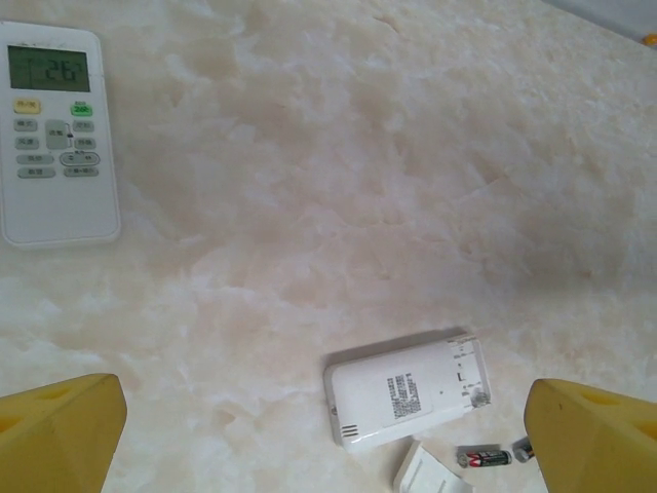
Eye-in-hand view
Does the white remote control appear to the left of the jaws? -> yes
Look at the battery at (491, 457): is the white remote control to its left or its right in the photo? -> left
The white remote control stays where it is. Does the battery need to move up or down in the image to get there? -> up
Is a 30 cm forward movement of the gripper going to overshoot the battery with the fingertips? -> yes
